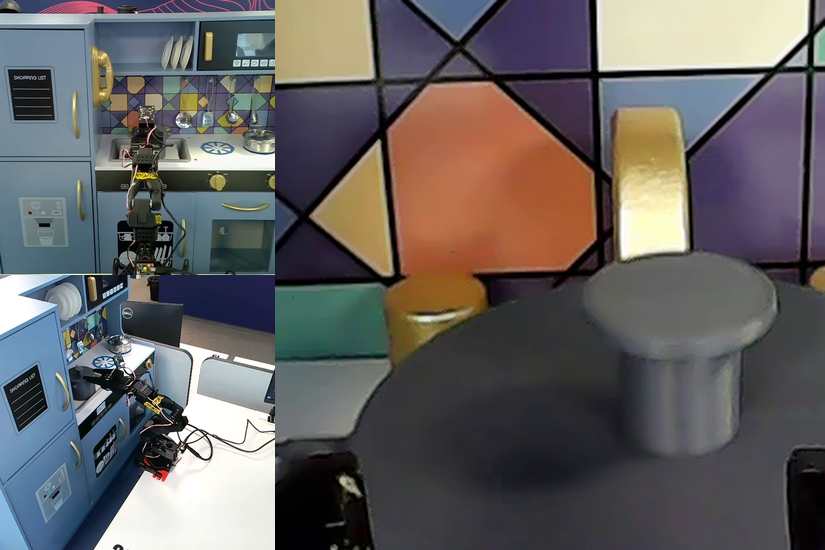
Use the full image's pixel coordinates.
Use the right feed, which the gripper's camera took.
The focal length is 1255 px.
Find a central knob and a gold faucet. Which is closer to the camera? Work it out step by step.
Central knob: at (683, 341), depth ≈ 15.2 cm
Gold faucet: at (648, 181), depth ≈ 25.8 cm
Depths: 15.2 < 25.8
Answer: central knob
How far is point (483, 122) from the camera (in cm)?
31.6
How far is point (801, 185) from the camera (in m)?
0.329
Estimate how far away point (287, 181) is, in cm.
32.2
